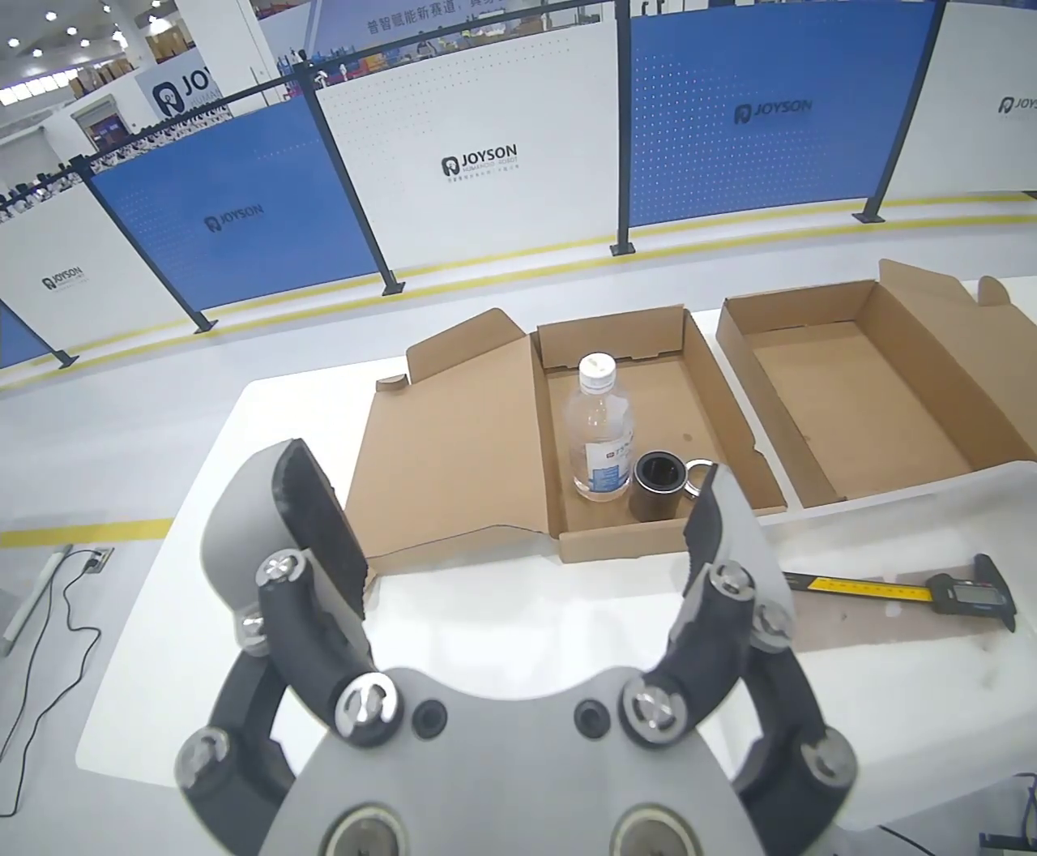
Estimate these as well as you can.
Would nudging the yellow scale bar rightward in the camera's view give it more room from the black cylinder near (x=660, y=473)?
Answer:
Yes.
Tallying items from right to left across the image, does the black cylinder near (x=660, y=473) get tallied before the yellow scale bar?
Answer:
No.
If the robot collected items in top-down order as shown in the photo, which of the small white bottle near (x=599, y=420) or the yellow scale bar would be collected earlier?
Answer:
The small white bottle.
